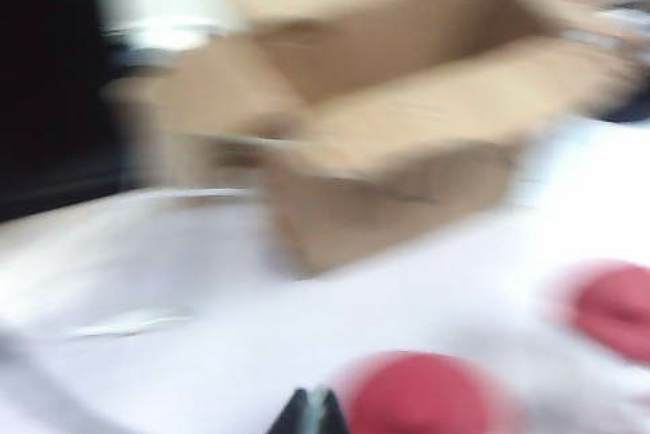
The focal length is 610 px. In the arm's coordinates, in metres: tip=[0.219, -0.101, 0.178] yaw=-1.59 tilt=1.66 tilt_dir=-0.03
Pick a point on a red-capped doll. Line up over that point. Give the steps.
Red-capped doll: at (421, 413)
Spot straight below the gripper: below the picture
Offset right in the picture ≈ 0.019 m
Offset up in the picture ≈ 0.080 m
Picture right, in the arm's axes = (cos(yaw), sin(yaw)) = (cos(-1.59), sin(-1.59)) = (-0.019, -1.000)
Picture up, in the arm's axes = (-sin(yaw), cos(yaw)) = (1.000, -0.019)
Move = offset right · picture right + offset up · picture up = 0.019 · (-0.019, -1.000) + 0.080 · (1.000, -0.019) = (0.080, -0.021) m
Target = tip + move = (0.219, -0.101) + (0.080, -0.021) = (0.299, -0.122) m
Distance to move = √(0.080² + (-0.021)²) = 0.083 m
Lined up already (within 0.02 m)? 0.083 ≥ 0.02, so no
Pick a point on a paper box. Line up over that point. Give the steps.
Paper box: at (392, 125)
Spot straight below the gripper: below the picture
Offset right in the picture ≈ 0.015 m
Offset up in the picture ≈ 0.206 m
Picture right, in the arm's axes = (cos(yaw), sin(yaw)) = (cos(-1.59), sin(-1.59)) = (-0.019, -1.000)
Picture up, in the arm's axes = (-sin(yaw), cos(yaw)) = (1.000, -0.019)
Move = offset right · picture right + offset up · picture up = 0.015 · (-0.019, -1.000) + 0.206 · (1.000, -0.019) = (0.206, -0.019) m
Target = tip + move = (0.219, -0.101) + (0.206, -0.019) = (0.425, -0.120) m
Distance to move = √(0.206² + (-0.019)²) = 0.207 m
Lined up already (within 0.02 m)? 0.207 ≥ 0.02, so no
